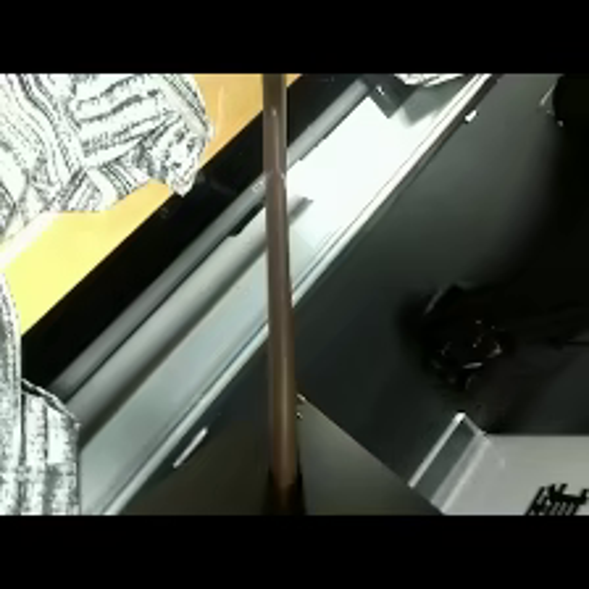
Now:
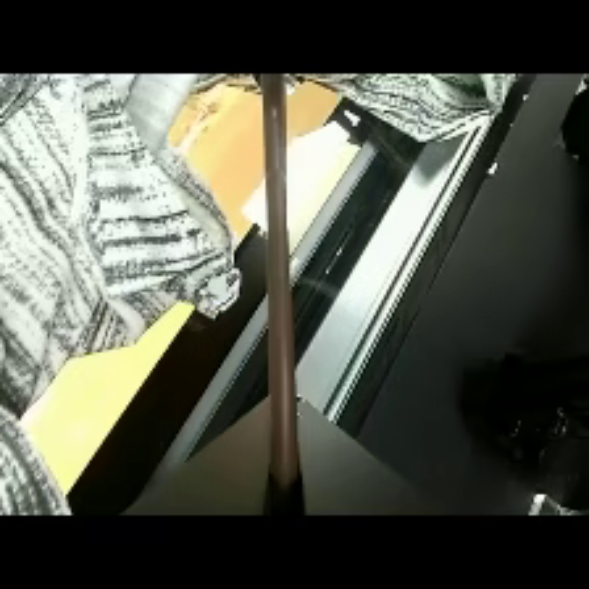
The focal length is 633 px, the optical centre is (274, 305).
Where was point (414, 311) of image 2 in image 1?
[368, 229]
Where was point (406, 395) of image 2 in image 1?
[346, 301]
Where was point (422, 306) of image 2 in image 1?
[377, 226]
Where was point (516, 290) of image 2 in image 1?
[474, 230]
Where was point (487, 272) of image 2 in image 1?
[448, 208]
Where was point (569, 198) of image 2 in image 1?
[545, 158]
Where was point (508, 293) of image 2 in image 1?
[465, 231]
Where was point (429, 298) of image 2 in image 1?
[386, 220]
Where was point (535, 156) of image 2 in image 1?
[517, 113]
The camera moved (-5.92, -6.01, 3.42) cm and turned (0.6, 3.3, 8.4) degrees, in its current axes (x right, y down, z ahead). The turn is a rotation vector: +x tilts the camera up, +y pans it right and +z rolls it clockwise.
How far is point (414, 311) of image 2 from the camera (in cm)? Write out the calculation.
Match in image 1: (368, 229)
Lens distortion: small
With the camera's turn undone = (368, 229) rotated by (-0.6, -3.3, -8.4) degrees = (320, 226)
Disparity in x = 320 - 414 = -94 px
Pixels from centre = 320 - 274 = 46 px
Depth = (focal length * move right - pixels from centre * move ahead) / disparity = (633 * (-5.92) - 46 * 3.42) / (-94) = (-3747.36 - 157.32) / (-94) = -3904.68 / (-94) = 41.5 cm
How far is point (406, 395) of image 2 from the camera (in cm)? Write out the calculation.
Match in image 1: (346, 301)
Lens distortion: small
With the camera's turn undone = (346, 301) rotated by (-0.6, -3.3, -8.4) degrees = (309, 300)
Disparity in x = 309 - 406 = -97 px
Pixels from centre = 309 - 274 = 35 px
Depth = (focal length * move right - pixels from centre * move ahead) / disparity = (633 * (-5.92) - 35 * 3.42) / (-97) = (-3747.36 - 119.7) / (-97) = -3867.06 / (-97) = 39.9 cm
